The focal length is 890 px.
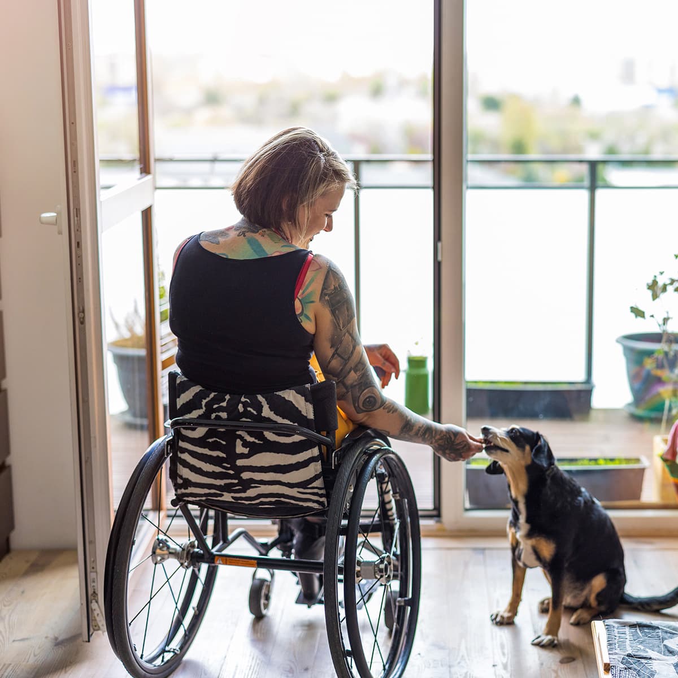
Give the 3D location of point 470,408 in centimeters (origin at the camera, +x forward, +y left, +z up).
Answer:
(293, -43, -23)

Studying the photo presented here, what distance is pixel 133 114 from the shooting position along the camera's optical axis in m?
2.54

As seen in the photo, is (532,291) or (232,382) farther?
(532,291)

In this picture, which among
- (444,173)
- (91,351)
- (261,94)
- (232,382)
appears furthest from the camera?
(261,94)

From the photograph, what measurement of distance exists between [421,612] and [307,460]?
2.87 ft

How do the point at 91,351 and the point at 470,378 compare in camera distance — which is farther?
the point at 470,378

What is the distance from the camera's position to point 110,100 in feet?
7.61

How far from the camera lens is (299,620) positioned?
7.76ft

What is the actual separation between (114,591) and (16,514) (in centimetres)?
118

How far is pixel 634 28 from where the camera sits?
2.75 metres

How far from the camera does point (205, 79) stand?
1268 centimetres

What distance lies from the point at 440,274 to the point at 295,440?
46.6 inches

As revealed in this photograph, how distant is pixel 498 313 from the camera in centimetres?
293

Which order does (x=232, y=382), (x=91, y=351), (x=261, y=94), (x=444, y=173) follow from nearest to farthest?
1. (x=232, y=382)
2. (x=91, y=351)
3. (x=444, y=173)
4. (x=261, y=94)

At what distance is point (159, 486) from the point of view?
2.56 meters

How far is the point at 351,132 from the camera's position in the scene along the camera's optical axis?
11.9 m

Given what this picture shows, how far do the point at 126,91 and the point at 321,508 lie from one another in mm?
1344

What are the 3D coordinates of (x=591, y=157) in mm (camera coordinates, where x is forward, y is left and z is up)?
(2854, -812, 581)

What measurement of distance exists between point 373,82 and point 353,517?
9908mm

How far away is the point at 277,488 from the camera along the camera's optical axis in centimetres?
176

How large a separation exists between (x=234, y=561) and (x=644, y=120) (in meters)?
3.62

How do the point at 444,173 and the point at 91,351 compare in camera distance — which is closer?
the point at 91,351

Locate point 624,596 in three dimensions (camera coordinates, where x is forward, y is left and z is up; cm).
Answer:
(231, -74, -67)
